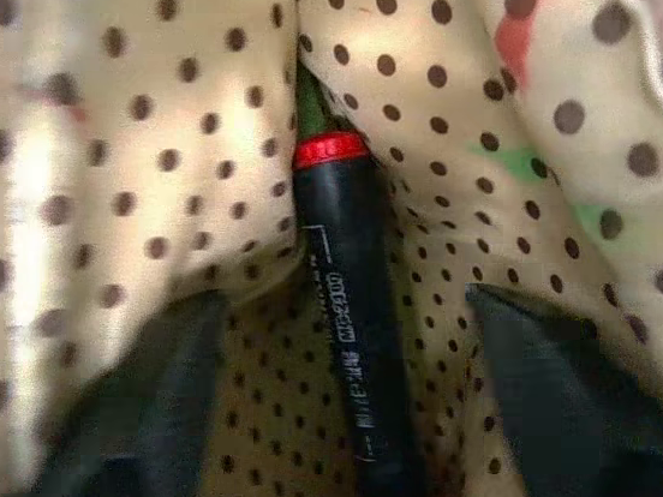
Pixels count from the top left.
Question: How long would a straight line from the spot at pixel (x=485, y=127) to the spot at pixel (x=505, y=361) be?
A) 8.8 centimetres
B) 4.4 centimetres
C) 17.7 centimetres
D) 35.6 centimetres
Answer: B)

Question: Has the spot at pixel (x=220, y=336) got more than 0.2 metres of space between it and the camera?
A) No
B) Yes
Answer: A)

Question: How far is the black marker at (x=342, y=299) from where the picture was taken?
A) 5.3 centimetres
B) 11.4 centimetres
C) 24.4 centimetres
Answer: B)

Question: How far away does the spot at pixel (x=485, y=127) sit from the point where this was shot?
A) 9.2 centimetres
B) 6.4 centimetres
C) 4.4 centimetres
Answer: A)

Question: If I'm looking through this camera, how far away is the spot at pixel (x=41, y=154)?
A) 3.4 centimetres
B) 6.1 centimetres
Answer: B)

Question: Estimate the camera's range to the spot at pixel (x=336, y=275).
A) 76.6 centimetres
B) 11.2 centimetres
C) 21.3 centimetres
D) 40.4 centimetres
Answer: B)

